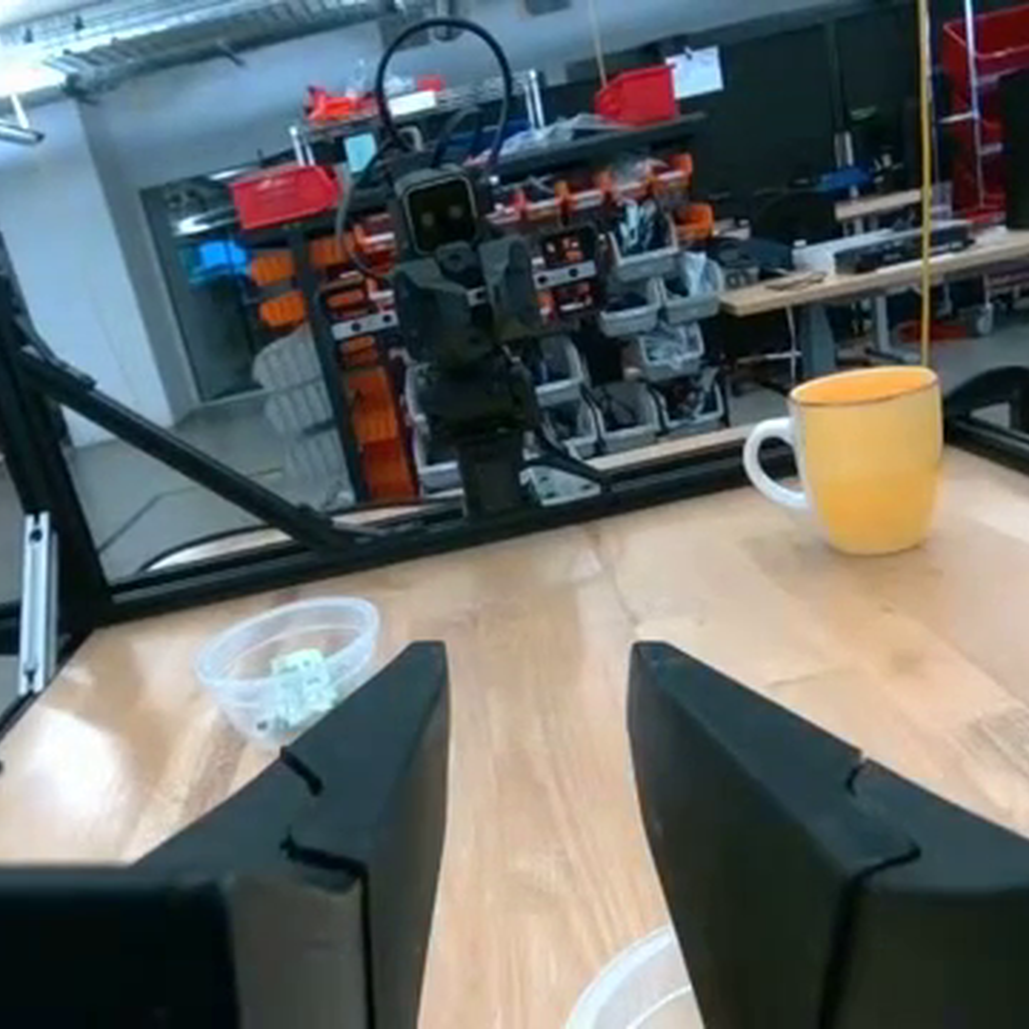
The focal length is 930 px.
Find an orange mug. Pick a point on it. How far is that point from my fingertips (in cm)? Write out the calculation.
Where the fingertips would meet: pixel (533, 677), depth ~ 10.9 cm
Orange mug: pixel (861, 427), depth ~ 52.9 cm
Ahead = object depth - fingertip depth = 52.9 - 10.9 = 42.0 cm
Right of the fingertips ~ 22.9 cm
Down from the fingertips ~ -7.1 cm
Total distance = sqrt(ahead**2 + right**2 + down**2) = sqrt(42.0**2 + 22.9**2 + (-7.1)**2) = 48.4 cm
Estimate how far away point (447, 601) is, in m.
0.658
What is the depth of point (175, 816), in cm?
46.2
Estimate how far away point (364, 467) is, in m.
2.687
